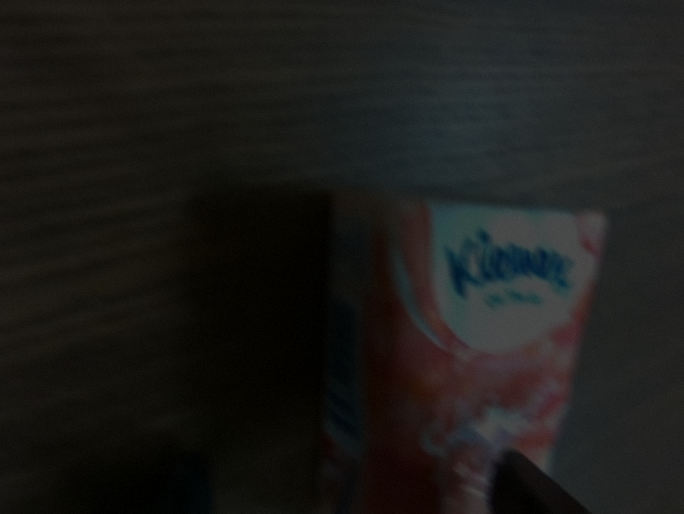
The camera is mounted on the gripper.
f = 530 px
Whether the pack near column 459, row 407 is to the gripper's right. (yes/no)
Yes.

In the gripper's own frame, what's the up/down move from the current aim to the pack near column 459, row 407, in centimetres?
Up: 1.4 cm.

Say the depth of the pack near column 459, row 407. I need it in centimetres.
Roughly 9.2 cm.

